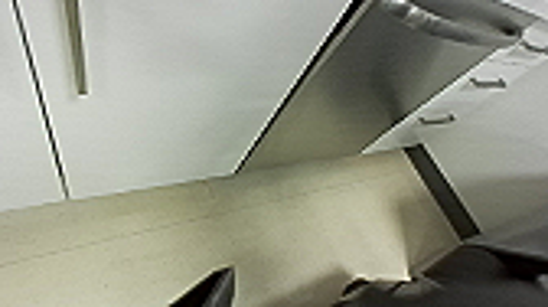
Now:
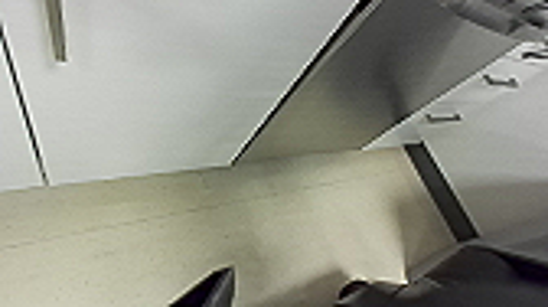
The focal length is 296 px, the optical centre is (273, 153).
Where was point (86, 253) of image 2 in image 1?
[104, 260]
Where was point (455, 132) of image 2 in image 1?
[451, 133]
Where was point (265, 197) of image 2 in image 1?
[269, 203]
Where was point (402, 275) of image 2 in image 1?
[406, 274]
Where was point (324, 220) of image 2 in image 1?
[327, 223]
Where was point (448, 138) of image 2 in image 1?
[446, 139]
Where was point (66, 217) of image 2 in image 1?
[85, 228]
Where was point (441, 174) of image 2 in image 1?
[442, 174]
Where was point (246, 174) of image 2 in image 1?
[250, 182]
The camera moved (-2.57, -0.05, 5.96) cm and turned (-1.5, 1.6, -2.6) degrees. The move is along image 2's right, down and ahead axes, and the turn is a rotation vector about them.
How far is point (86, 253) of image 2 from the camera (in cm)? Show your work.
In image 1: (104, 260)
Lens distortion: small
Corrected for the turn = (104, 260) rotated by (1.5, -1.6, 2.6) degrees = (90, 245)
Disparity in y = 245 - 253 = -8 px, too small to triangulate
Depth by eye ≈ 74.6 cm
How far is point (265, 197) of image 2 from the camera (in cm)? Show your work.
In image 1: (269, 203)
Lens distortion: small
Corrected for the turn = (269, 203) rotated by (1.5, -1.6, 2.6) degrees = (259, 195)
Disparity in x = 259 - 265 = -6 px, too small to triangulate
Depth by eye ≈ 106.6 cm
